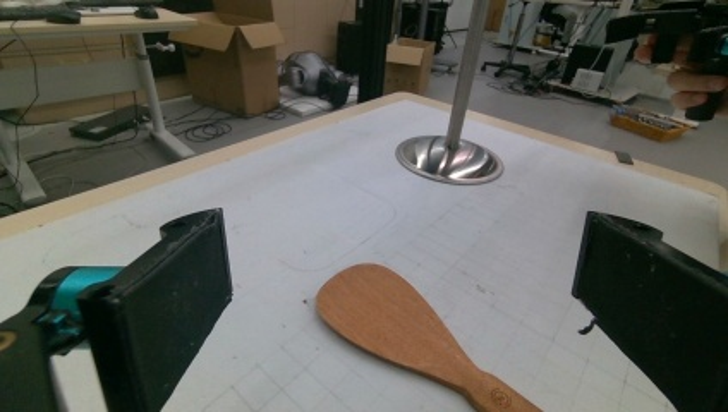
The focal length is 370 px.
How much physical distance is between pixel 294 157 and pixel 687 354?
1.531 ft

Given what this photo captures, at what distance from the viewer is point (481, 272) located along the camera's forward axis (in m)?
0.333

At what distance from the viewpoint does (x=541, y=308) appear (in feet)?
0.990

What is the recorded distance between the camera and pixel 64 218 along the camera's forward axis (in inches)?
13.94

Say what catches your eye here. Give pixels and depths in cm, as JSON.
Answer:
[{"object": "spatula", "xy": [404, 330], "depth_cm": 26.6}]

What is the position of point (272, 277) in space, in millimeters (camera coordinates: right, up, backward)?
(-77, -59, -310)

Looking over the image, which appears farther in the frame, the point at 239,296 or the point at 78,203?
the point at 78,203

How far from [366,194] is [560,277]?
0.697 feet

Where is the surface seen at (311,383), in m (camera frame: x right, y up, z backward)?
(-0.033, -0.113, -0.235)

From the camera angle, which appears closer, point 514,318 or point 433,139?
point 514,318

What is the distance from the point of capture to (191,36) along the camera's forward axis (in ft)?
6.778

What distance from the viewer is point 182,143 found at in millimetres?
1924

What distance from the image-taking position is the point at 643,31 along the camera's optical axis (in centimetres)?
37.1

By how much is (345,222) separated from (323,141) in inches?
7.92

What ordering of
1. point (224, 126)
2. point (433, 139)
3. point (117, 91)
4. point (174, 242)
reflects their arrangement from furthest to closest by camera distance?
1. point (224, 126)
2. point (117, 91)
3. point (433, 139)
4. point (174, 242)

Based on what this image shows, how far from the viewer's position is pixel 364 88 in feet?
4.984

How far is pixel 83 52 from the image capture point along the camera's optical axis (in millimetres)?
1773

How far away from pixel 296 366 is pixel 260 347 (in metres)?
0.030
